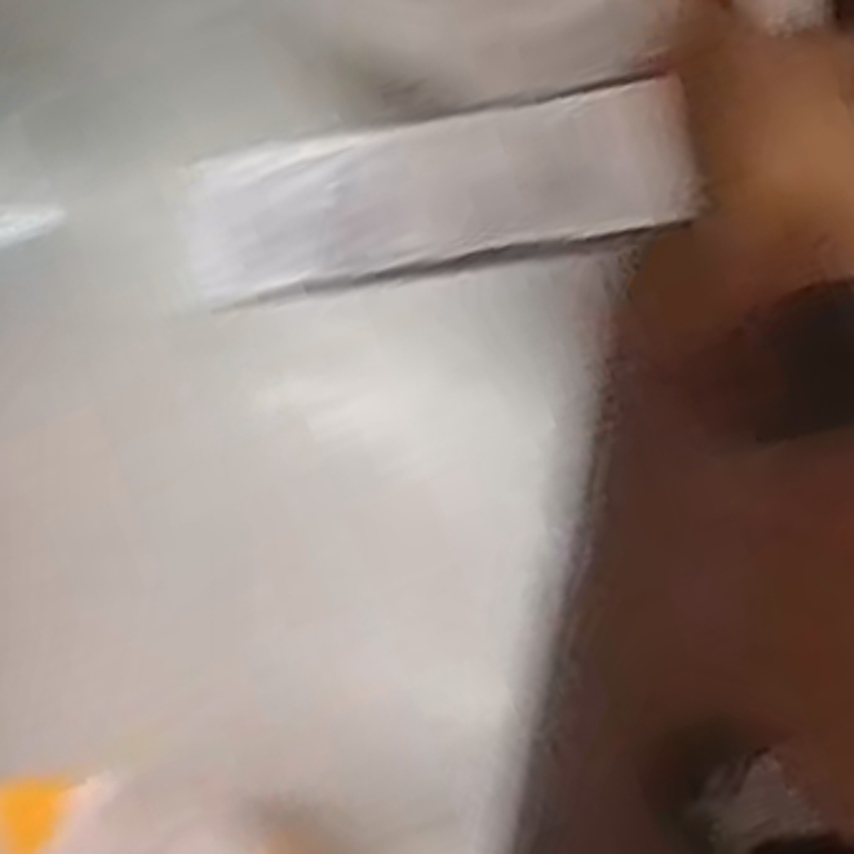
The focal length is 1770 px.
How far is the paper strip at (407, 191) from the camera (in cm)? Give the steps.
Endpoints: (183, 240), (688, 152)
Physical size ~ 18.6 cm
Size in pixels = sqrt((688 - 183)**2 + (240 - 152)**2) = 513 px
Depth = focal length * physical size / size in pixels = 1770 * 18.6 / 513 = 64.2 cm
